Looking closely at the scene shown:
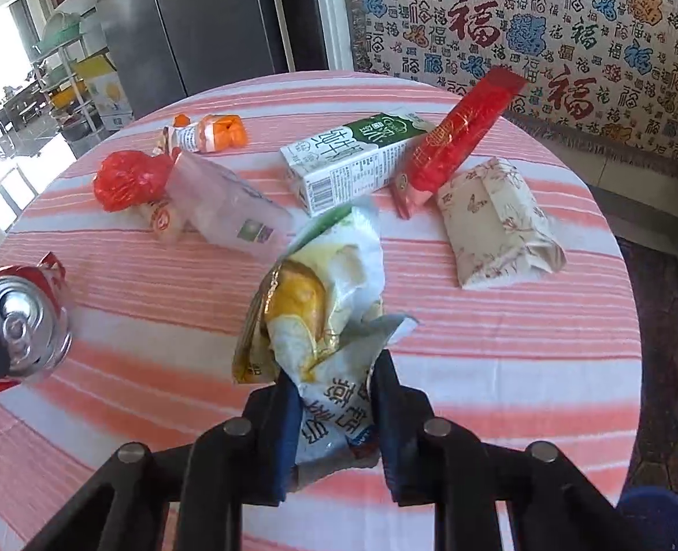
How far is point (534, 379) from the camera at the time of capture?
167 millimetres

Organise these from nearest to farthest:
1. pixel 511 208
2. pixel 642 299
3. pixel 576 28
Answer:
1. pixel 511 208
2. pixel 576 28
3. pixel 642 299

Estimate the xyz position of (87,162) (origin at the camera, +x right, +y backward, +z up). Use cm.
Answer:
(-35.5, -39.4, 15.6)

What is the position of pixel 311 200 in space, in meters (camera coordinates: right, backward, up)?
(-0.020, -0.248, 0.053)

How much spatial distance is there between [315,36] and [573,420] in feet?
2.929

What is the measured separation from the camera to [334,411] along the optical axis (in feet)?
0.328

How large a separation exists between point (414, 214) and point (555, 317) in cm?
12.1

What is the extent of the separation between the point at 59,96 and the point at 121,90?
0.761 meters

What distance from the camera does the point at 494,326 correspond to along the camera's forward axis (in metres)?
0.190

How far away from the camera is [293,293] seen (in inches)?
4.39

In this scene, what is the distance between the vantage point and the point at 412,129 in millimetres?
256

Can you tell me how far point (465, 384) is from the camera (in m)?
0.171

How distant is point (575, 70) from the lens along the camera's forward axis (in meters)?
0.554

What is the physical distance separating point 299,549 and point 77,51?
2.465 meters

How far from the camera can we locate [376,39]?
0.726 metres

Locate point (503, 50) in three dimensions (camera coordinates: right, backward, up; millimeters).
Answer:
(364, -609, 492)

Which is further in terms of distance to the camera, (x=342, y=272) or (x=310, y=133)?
(x=310, y=133)

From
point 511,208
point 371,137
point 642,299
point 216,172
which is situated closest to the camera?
point 511,208

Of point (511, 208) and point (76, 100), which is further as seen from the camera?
point (76, 100)

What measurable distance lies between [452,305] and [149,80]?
4.680 feet

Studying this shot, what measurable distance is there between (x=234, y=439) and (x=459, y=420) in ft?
0.414

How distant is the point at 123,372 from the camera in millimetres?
192

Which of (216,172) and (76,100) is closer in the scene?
(216,172)
